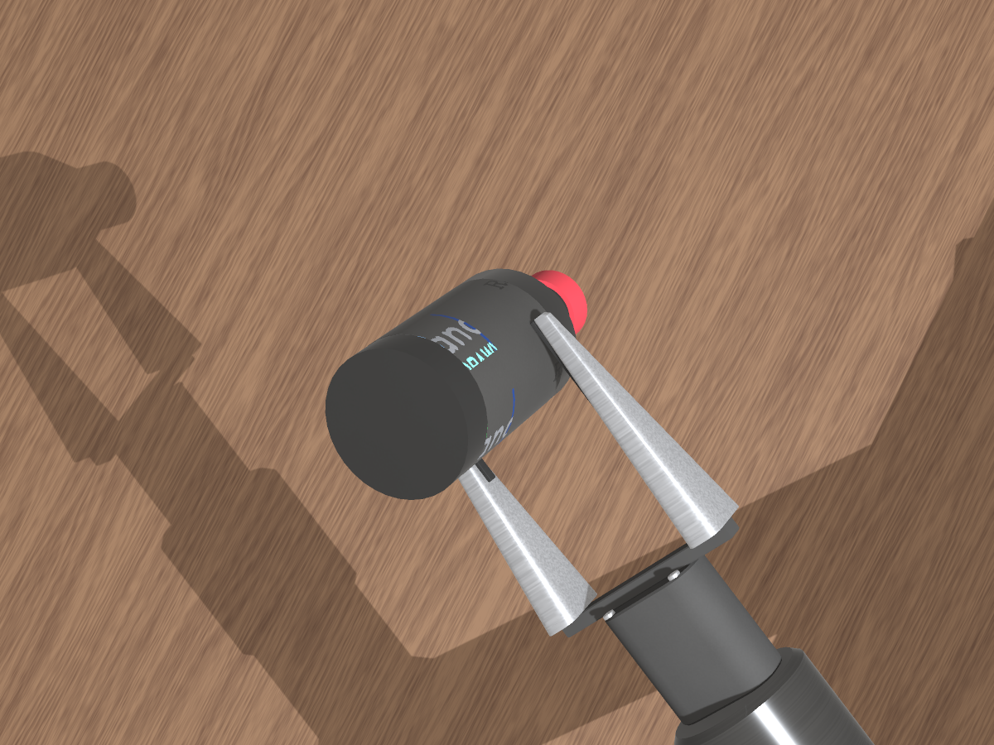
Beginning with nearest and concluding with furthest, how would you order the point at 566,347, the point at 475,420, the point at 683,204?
the point at 475,420, the point at 566,347, the point at 683,204

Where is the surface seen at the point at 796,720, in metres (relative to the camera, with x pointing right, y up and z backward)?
(0.109, -0.126, -0.670)

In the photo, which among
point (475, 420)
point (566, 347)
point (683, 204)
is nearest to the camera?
point (475, 420)

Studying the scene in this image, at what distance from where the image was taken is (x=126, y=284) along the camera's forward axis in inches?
64.47

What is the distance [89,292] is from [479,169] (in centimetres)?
36.2

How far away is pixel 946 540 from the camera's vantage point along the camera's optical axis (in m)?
1.62

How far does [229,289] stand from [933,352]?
0.62m

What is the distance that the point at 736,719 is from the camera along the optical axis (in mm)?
669

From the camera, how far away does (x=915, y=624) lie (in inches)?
63.53

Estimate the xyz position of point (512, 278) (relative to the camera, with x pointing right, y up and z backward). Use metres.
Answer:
(0.006, 0.036, -0.699)

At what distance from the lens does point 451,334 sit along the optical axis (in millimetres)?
648

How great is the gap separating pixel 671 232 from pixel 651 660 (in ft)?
3.22

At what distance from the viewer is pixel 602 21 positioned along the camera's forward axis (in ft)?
5.44

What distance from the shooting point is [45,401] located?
5.345 feet

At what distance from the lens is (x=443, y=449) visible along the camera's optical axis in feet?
2.08

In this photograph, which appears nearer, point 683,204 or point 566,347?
point 566,347

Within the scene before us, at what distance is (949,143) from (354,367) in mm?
1124

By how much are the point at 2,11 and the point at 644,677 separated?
823 mm

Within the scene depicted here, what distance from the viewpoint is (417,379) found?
2.066 ft

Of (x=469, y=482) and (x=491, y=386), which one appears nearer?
(x=491, y=386)

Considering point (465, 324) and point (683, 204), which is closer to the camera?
point (465, 324)

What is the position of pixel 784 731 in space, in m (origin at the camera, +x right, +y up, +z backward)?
(0.104, -0.130, -0.668)

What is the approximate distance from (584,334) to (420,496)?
996 mm
